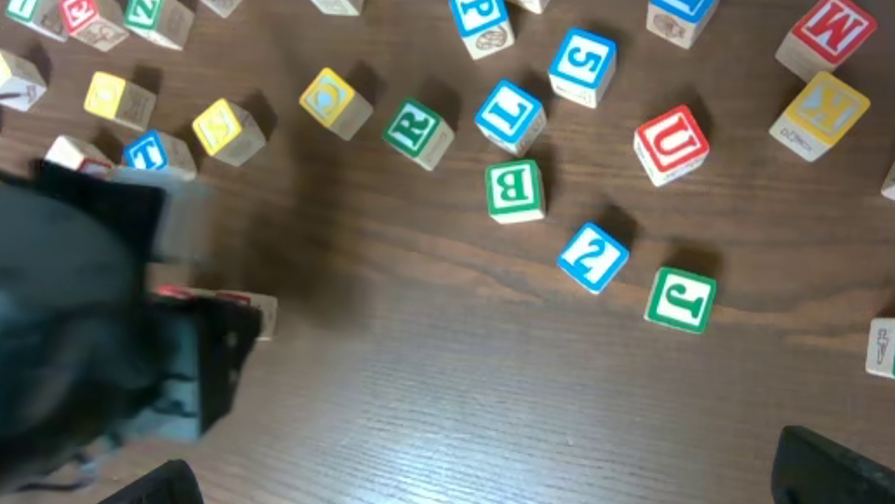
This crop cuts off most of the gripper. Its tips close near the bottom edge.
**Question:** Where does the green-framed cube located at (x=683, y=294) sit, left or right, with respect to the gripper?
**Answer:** Right.

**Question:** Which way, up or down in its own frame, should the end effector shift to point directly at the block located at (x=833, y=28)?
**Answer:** In the gripper's own frame, pointing straight at the block located at (x=833, y=28) requires the gripper to move up.

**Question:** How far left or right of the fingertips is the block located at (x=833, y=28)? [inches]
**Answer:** 7.4 inches right, approximately.

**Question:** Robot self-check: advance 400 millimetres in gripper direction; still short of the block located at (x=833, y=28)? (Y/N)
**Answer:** N

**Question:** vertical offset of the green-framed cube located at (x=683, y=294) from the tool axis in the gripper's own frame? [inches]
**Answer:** The TCP, moving up or down in the end effector's frame to center on the green-framed cube located at (x=683, y=294), needs to go 2.3 inches down.

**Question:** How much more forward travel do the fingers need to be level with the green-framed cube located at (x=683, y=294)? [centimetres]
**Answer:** The green-framed cube located at (x=683, y=294) is 20.0 centimetres ahead.

